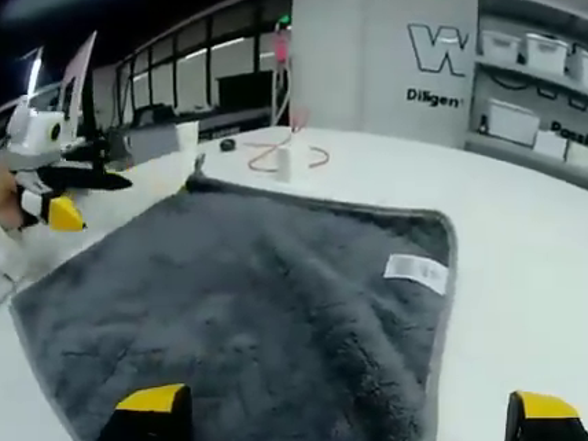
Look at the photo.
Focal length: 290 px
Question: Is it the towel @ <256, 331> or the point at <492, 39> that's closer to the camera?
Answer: That's the towel @ <256, 331>.

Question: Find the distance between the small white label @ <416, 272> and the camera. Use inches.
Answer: It's about 8.2 inches away.

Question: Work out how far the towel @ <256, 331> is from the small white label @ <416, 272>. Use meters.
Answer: Estimated: 0.129 meters.

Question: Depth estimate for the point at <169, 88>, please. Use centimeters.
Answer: About 433.4 centimeters.

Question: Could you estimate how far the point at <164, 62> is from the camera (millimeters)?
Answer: Depth: 4218 millimeters.

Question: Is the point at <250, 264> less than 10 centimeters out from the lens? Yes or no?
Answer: No.

